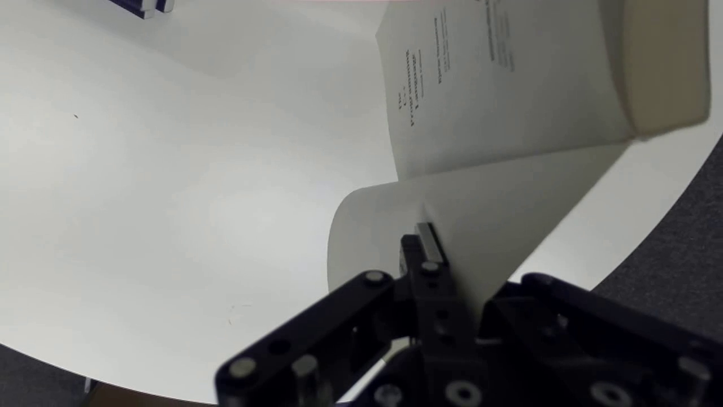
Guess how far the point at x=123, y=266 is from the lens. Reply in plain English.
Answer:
Its depth is about 55.8 cm.
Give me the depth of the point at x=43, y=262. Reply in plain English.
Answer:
Roughly 56.0 cm.
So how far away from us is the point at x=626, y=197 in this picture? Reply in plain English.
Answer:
Depth: 45.9 cm.
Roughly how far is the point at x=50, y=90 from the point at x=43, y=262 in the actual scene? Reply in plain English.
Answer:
Estimated: 27.7 cm.
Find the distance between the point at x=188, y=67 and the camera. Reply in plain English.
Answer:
40.3 cm from the camera.
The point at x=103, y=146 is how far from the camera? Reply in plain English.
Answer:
Somewhere near 45.6 cm.
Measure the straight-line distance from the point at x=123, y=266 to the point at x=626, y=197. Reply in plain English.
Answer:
approx 67.1 cm
